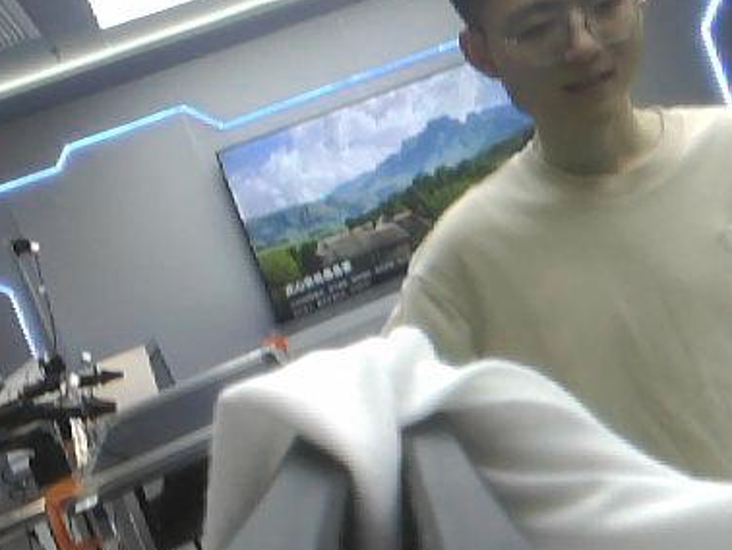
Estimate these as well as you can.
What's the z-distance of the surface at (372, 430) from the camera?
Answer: 0.11m
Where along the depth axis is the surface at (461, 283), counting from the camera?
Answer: 1.02m
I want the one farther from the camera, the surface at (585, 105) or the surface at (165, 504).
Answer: the surface at (165, 504)
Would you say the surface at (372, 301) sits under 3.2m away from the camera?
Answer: no
